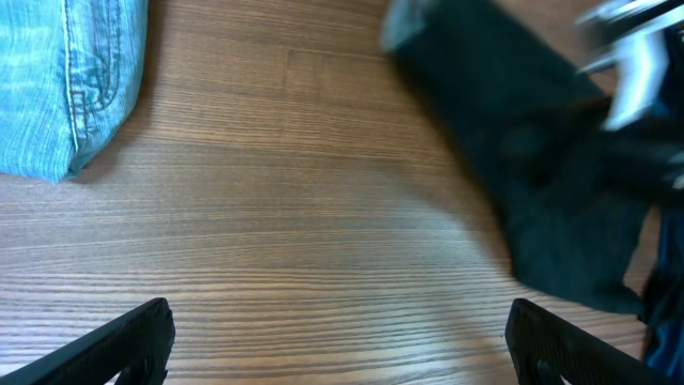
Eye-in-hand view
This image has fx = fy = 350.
Tell the distance of the fingers tips to the black garment at (x=497, y=85). I need it in inches. No need to be exact. Format: JSON
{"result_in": 16}
In the direction the gripper is pointing, how far off is the cloth at (x=72, y=41), in inches? No need to be exact. Format: JSON
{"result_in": 8}
What left-right shift would put the TCP in line with the cloth at (x=72, y=41), in inches? No need to be exact. Format: JSON Count right as positive.
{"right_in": -8}
